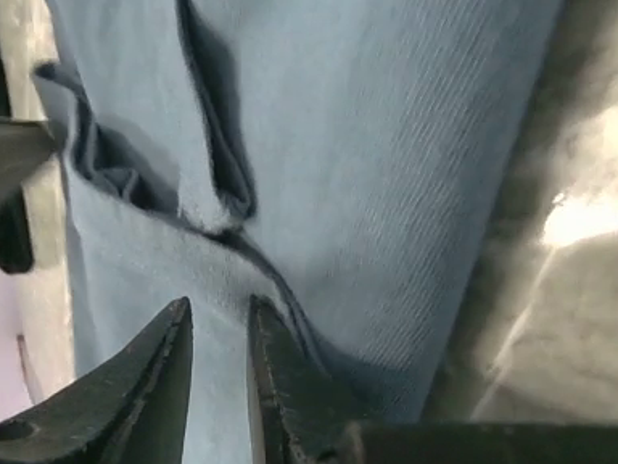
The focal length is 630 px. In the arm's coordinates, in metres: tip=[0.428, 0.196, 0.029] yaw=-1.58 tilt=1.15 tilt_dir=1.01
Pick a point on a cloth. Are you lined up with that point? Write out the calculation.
Cloth: at (304, 36)
Going straight down, the gripper lands at: (244, 307)
Gap right in the image ≈ 0.022 m
Gap up in the image ≈ 0.064 m
Image right, in the arm's axes = (cos(yaw), sin(yaw)) = (cos(-1.58), sin(-1.58)) = (-0.009, -1.000)
Image up, in the arm's axes = (-sin(yaw), cos(yaw)) = (1.000, -0.009)
Move = gap right × image right + gap up × image up = 0.022 × (-0.009, -1.000) + 0.064 × (1.000, -0.009) = (0.064, -0.023) m
New position = tip + move = (0.428, 0.196) + (0.064, -0.023) = (0.492, 0.173) m
Distance to move = √(0.064² + (-0.023)²) = 0.068 m
Lined up (within 0.02 m)? 0.068 ≥ 0.02, so no
